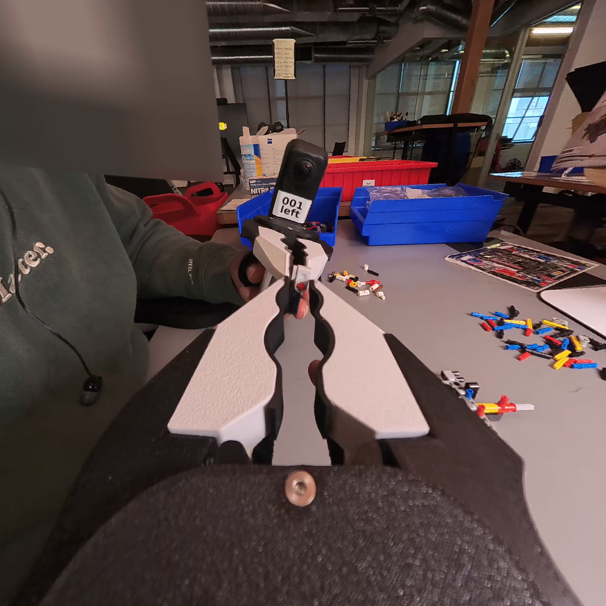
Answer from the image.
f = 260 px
Between the printed sheet near (519, 266) and the small assembly near (489, 408), the nearer to the camera turns out to be the small assembly.
The Euclidean distance from the printed sheet near (519, 266) to the small assembly near (489, 408) measures 0.394 m.
Along the viewing axis, the surface at (485, 63) lies beyond the surface at (558, 526) by 4.877 m.
Measured from the camera, the surface at (190, 548) is 0.042 m away.
The surface at (596, 51) appears at a camera distance of 3.387 m.
Of the surface at (352, 39) and the surface at (340, 579), the one sitting further away is the surface at (352, 39).
A straight line from the surface at (485, 63) to the surface at (340, 579) would be 7.635 m long.
The distance of the surface at (190, 548) from the surface at (596, 51) is about 6.005 m.
